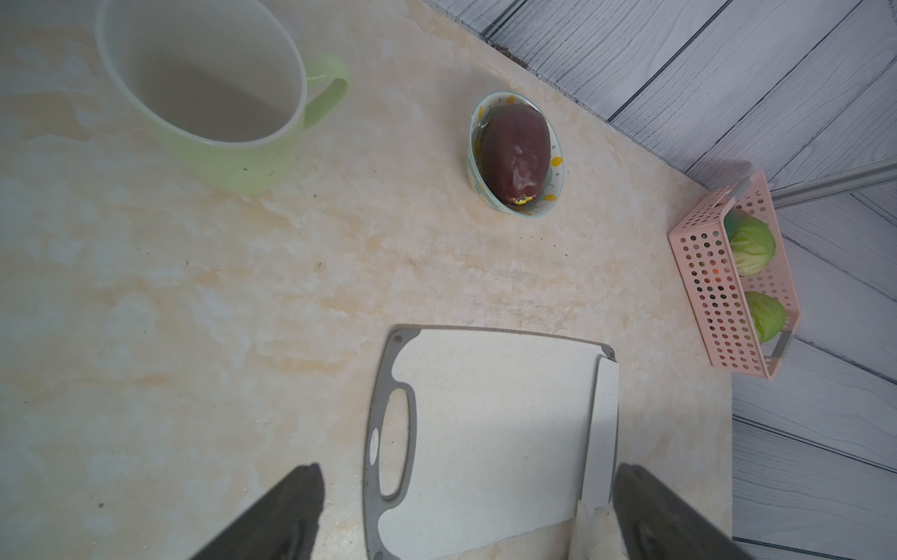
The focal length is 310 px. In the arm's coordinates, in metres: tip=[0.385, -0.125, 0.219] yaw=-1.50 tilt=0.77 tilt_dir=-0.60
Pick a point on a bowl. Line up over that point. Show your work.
Bowl: pixel (540, 205)
Spot straight below the gripper: (335, 377)
Gap right in the picture ≈ 0.195 m
Gap up in the picture ≈ 0.162 m
Picture right, in the arm's axes = (cos(yaw), sin(yaw)) = (cos(-1.50), sin(-1.50)) = (0.071, -0.997)
Picture up, in the arm's axes = (-sin(yaw), cos(yaw)) = (0.997, 0.071)
Move = gap right × picture right + gap up × picture up = 0.195 × (0.071, -0.997) + 0.162 × (0.997, 0.071) = (0.175, -0.183) m
New position = tip + move = (0.385, -0.125) + (0.175, -0.183) = (0.560, -0.308) m
Distance to move = √(0.175² + (-0.183)²) = 0.253 m
Lined up to begin with (within 0.02 m)? 0.253 ≥ 0.02, so no
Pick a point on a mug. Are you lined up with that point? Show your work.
Mug: pixel (201, 61)
Spot straight below the gripper: (335, 377)
Gap right in the picture ≈ -0.092 m
Gap up in the picture ≈ 0.186 m
Picture right, in the arm's axes = (cos(yaw), sin(yaw)) = (cos(-1.50), sin(-1.50)) = (0.071, -0.997)
Picture up, in the arm's axes = (-sin(yaw), cos(yaw)) = (0.997, 0.071)
Move = gap right × picture right + gap up × picture up = -0.092 × (0.071, -0.997) + 0.186 × (0.997, 0.071) = (0.179, 0.105) m
New position = tip + move = (0.385, -0.125) + (0.179, 0.105) = (0.564, -0.020) m
Distance to move = √(0.179² + 0.105²) = 0.208 m
Lined up (within 0.02 m)? 0.208 ≥ 0.02, so no
